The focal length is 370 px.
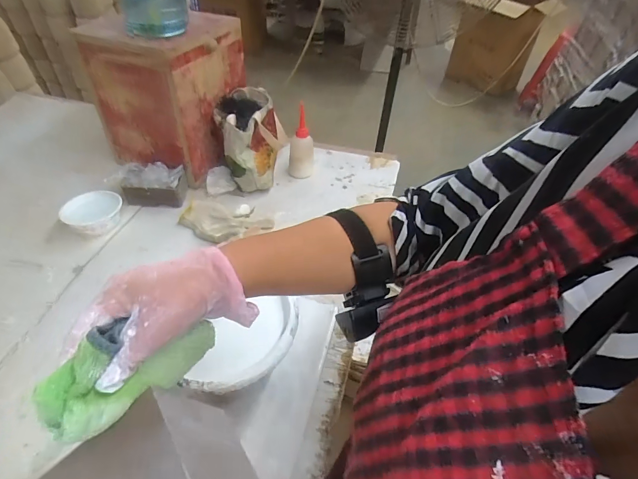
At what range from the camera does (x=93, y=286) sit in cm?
63.3

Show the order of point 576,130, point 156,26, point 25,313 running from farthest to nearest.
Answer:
point 156,26
point 25,313
point 576,130

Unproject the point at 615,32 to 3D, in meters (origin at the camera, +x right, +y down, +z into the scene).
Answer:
(0.780, -0.545, 1.022)

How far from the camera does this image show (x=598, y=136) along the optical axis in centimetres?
19.6

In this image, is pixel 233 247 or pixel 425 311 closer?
pixel 425 311

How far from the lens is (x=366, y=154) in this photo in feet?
3.303

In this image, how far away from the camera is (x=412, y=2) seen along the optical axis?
3.811ft

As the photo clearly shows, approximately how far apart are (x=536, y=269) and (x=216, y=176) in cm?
78.3

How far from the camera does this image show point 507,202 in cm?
23.3

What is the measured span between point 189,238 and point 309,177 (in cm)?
33.6

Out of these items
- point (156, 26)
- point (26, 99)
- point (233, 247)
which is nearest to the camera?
point (233, 247)

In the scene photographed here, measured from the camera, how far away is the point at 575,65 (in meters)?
1.229

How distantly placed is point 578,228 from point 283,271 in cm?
20.0

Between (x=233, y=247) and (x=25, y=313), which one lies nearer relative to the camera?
(x=233, y=247)

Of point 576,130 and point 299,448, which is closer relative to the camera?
point 576,130

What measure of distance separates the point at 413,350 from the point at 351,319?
11.7cm

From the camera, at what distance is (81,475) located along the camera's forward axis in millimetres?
232

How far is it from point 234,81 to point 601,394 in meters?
0.895

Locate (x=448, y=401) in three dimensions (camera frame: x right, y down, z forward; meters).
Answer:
(0.062, 0.079, 0.183)

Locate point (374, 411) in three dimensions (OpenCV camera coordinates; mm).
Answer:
(35, 109, 237)

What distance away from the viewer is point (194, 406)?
0.293 metres

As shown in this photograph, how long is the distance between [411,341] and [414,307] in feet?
0.086

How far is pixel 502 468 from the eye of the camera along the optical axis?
0.157 meters
